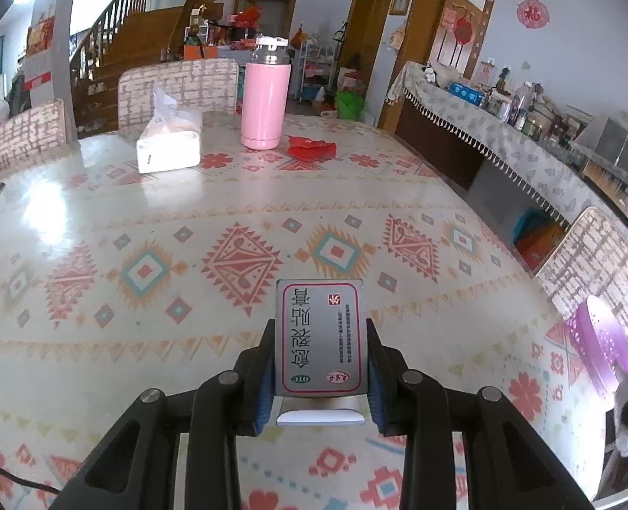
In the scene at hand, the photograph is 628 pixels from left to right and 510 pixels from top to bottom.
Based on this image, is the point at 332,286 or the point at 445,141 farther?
the point at 445,141

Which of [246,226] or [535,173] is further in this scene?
[535,173]

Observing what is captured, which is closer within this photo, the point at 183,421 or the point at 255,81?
the point at 183,421

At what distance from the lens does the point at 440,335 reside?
0.682 feet

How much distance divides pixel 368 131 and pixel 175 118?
428 millimetres

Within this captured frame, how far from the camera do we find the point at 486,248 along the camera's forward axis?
317 mm

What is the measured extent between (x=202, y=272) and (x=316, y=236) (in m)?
0.119

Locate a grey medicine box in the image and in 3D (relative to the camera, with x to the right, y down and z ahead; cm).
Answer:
(320, 339), at (0.2, 3.1, 9.3)

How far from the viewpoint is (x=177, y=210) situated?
0.269 m

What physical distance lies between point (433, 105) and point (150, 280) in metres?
1.527

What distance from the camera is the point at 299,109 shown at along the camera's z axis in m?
3.099

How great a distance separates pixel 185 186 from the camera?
305 mm

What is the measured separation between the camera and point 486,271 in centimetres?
28.0

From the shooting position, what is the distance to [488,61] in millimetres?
1164

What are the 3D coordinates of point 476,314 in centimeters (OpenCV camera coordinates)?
(16.6, 6.0, 23.0)

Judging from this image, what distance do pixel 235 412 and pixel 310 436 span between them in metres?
0.100

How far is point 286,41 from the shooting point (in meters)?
0.293

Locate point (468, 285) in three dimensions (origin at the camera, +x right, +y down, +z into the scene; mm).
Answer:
(171, 34, 257)
